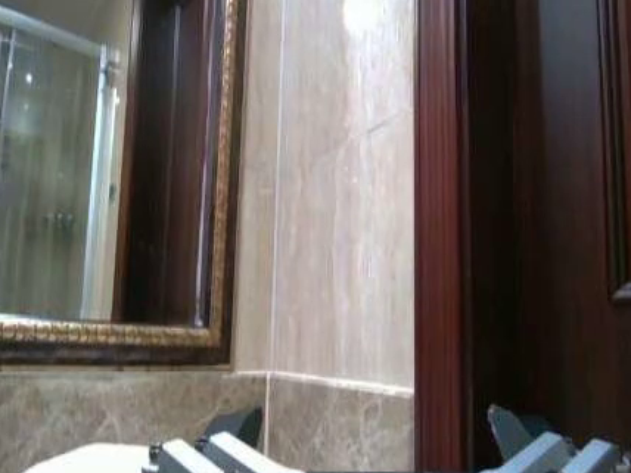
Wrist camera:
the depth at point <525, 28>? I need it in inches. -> 24.1
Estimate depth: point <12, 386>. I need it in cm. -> 65.8
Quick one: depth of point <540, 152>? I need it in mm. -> 575
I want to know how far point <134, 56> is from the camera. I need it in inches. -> 72.0
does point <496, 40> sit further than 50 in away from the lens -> No.
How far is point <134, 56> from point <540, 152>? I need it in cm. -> 161.5
